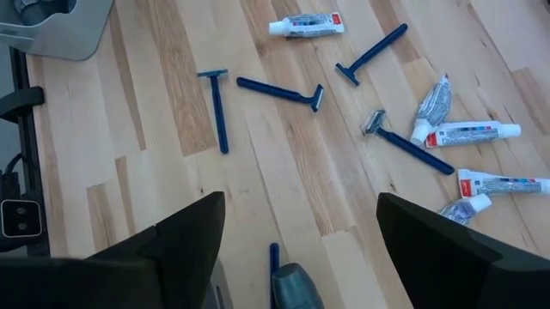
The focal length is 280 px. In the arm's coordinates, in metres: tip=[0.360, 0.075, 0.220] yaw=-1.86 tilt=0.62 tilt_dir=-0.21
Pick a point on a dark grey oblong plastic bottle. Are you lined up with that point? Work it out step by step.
Dark grey oblong plastic bottle: pixel (295, 290)
Going straight down, the gripper lands at: (295, 221)
Offset right in the image ≈ -0.002 m
Offset up in the image ≈ -0.068 m
Image right, in the arm's axes = (cos(yaw), sin(yaw)) = (cos(-1.86), sin(-1.86)) = (-0.285, -0.958)
Image up, in the arm's axes = (-sin(yaw), cos(yaw)) = (0.958, -0.285)
Move = offset right · image right + offset up · image up = -0.002 · (-0.285, -0.958) + (-0.068) · (0.958, -0.285) = (-0.065, 0.021) m
Goal = tip + move = (0.360, 0.075) + (-0.065, 0.021) = (0.295, 0.096) m
Distance to move = √((-0.065)² + 0.021²) = 0.068 m
Lined up (within 0.02 m)? 0.068 ≥ 0.02, so no
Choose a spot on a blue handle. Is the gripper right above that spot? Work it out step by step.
Blue handle: pixel (245, 82)
Going straight down, the gripper lands at: (295, 221)
Offset right in the image ≈ -0.063 m
Offset up in the image ≈ 0.181 m
Image right, in the arm's axes = (cos(yaw), sin(yaw)) = (cos(-1.86), sin(-1.86)) = (-0.285, -0.958)
Image up, in the arm's axes = (-sin(yaw), cos(yaw)) = (0.958, -0.285)
Move = offset right · image right + offset up · image up = -0.063 · (-0.285, -0.958) + 0.181 · (0.958, -0.285) = (0.191, 0.009) m
Goal = tip + move = (0.360, 0.075) + (0.191, 0.009) = (0.551, 0.084) m
Distance to move = √(0.191² + 0.009²) = 0.191 m
Lined up (within 0.02 m)? 0.191 ≥ 0.02, so no
